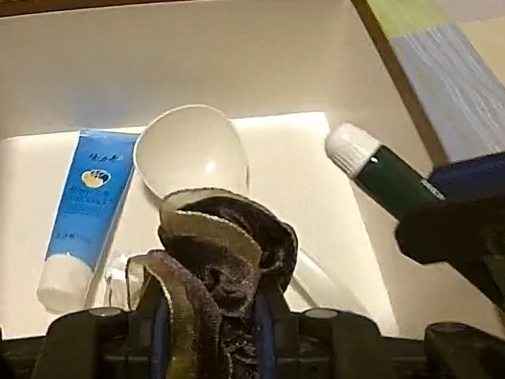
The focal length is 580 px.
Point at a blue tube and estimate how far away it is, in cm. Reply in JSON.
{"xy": [83, 206], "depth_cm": 34.9}
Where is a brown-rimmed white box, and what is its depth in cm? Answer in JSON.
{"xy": [366, 25], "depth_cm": 33.3}
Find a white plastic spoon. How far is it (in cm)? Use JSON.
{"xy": [193, 147], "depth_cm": 37.7}
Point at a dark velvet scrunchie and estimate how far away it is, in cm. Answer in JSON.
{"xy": [228, 273], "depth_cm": 14.6}
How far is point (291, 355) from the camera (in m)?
0.099
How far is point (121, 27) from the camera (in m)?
0.351
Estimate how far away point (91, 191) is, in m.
0.361
